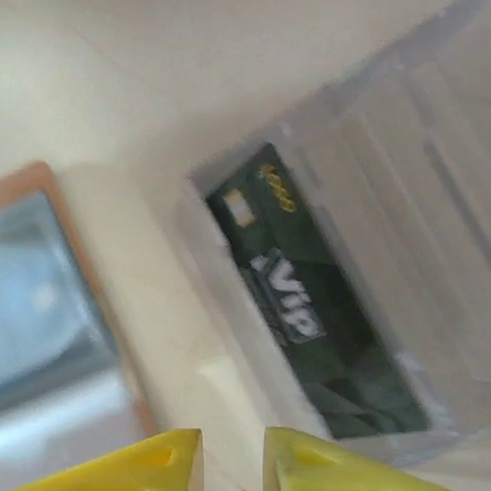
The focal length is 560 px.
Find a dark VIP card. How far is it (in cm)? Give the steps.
Location: (344, 366)
Edges: (235, 173), (382, 433)
Apparent size = √((382 − 235)² + (433 − 173)²) = 299 px
Real size ≈ 9.4 cm
Distance from the camera = focal length × real size / apparent size = 560 × 9.4 / 299 = 17.6 cm
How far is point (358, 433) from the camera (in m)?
0.183
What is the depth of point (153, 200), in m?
0.215
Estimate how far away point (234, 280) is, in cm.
21.0
